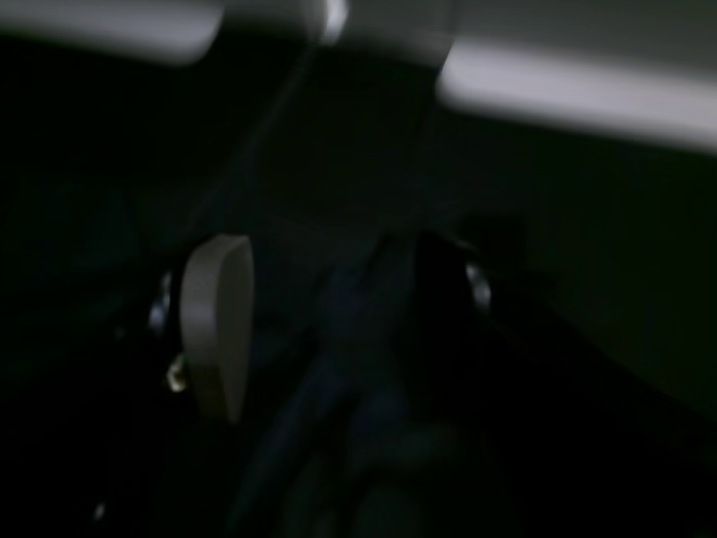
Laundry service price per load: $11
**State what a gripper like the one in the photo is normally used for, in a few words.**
Grasping and moving objects

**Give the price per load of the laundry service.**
The laundry service costs $11 per load.

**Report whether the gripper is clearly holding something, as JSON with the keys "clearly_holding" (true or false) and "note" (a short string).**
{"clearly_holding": false, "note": "Dark, crumpled material lies between the fingers, but it is too dark to tell whether they are gripping it."}

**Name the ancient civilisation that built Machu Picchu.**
The Inca

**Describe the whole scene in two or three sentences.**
The photo is very dark and blurry, with two gripper fingers reaching in from the lower part of the view. Between and beyond them is a dark, crumpled, fabric-like mass with a faint blue-green tint. Pale grey, smooth-edged shapes run along the top of the view.

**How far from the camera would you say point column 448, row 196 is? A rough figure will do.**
326 millimeters

